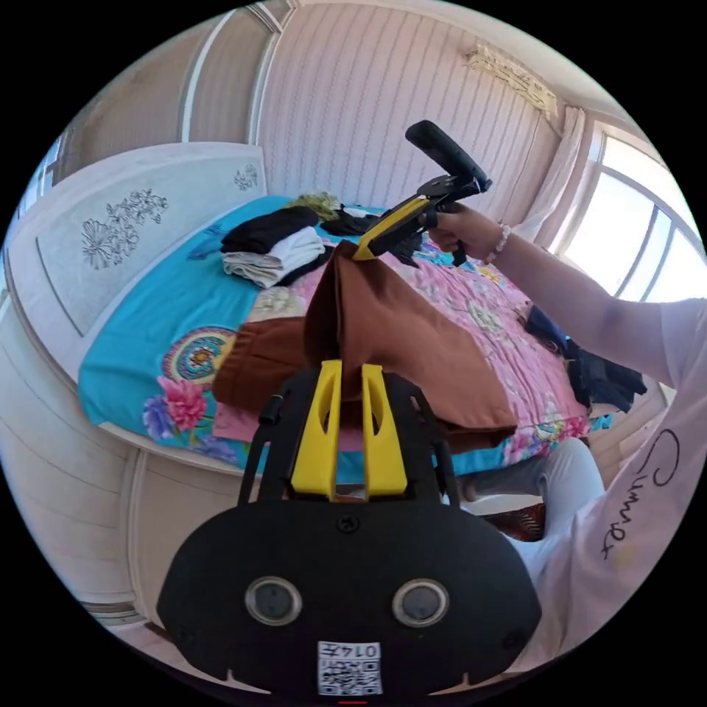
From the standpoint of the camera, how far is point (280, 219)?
602 mm

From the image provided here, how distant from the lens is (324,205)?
3.756 feet

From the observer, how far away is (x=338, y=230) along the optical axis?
0.98m

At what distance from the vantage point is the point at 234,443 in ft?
1.06

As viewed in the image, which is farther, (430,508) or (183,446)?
(183,446)

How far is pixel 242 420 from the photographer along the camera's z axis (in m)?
0.33

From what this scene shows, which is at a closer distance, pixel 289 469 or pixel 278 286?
pixel 289 469

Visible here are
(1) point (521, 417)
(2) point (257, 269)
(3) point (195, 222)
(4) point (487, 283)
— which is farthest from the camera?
(4) point (487, 283)

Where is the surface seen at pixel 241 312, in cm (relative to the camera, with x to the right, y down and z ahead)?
(-31.2, -13.0, 50.4)

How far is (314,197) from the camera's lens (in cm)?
114.4

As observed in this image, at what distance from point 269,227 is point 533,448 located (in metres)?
1.10

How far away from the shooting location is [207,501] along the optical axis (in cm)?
61.5

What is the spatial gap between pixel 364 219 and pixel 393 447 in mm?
1400

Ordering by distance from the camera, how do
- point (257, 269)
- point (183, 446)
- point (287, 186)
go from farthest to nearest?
point (287, 186)
point (257, 269)
point (183, 446)

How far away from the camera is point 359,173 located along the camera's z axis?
1.44 meters

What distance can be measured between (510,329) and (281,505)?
976mm

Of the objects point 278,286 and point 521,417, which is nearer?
point 521,417

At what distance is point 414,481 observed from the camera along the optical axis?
0.06m

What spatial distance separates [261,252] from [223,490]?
92.2 centimetres

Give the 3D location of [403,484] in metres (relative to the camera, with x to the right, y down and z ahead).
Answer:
(0.015, 0.041, 0.061)

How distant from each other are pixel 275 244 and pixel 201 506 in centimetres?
104.9

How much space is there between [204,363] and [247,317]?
16.9 cm

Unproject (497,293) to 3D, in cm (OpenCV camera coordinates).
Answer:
(74.4, -35.5, 91.6)
